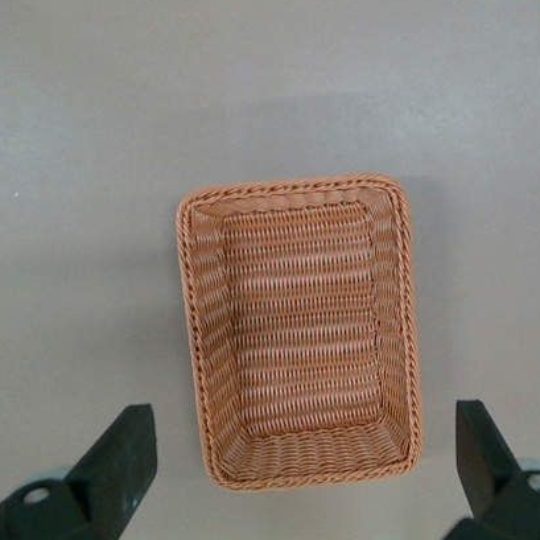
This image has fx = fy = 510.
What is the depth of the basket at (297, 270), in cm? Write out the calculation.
Actual size ≈ 33.4 cm
Edges: (289, 183), (314, 483)
Size in the image = √((314 − 289)² + (483 − 183)²) = 301 px
Depth = focal length × actual size / size in the image = 510 × 33.4 / 301 = 56.6 cm
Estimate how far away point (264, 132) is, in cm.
58.5
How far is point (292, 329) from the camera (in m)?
0.60
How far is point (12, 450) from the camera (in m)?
0.62
